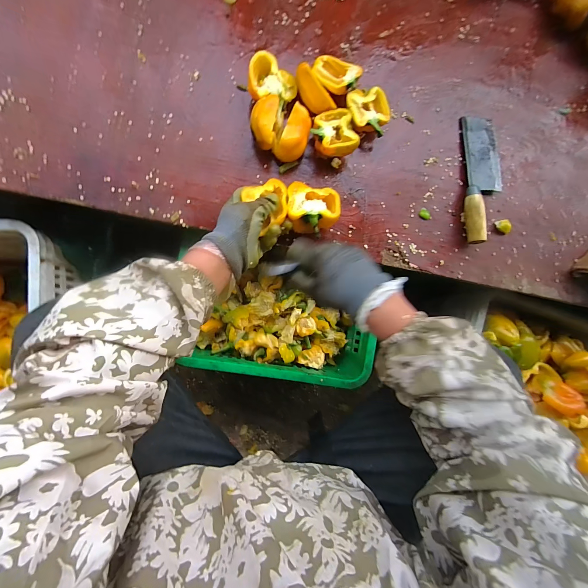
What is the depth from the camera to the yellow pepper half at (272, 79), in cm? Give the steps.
Opposite edges: (258, 50), (258, 99)
Physical size parallel to the image plane ~ 7.4 cm
Size in the image = 99 - 50 = 49 px
Focal length ~ 270 px
Distance from the camera = focal length * physical size / size in the image = 270 * 7.4 / 49 = 40.8 cm
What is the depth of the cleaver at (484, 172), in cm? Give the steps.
Opposite edges: (479, 117), (482, 242)
Physical size parallel to the image plane ~ 20.6 cm
Size in the image = sqrt((482 - 479)**2 + (242 - 117)**2) = 125 px
Distance from the camera = focal length * physical size / size in the image = 270 * 20.6 / 125 = 44.5 cm
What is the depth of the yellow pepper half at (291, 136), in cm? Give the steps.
Opposite edges: (308, 110), (278, 160)
Physical size parallel to the image plane ~ 8.8 cm
Size in the image = sqrt((308 - 278)**2 + (160 - 110)**2) = 58 px
Distance from the camera = focal length * physical size / size in the image = 270 * 8.8 / 58 = 41.0 cm
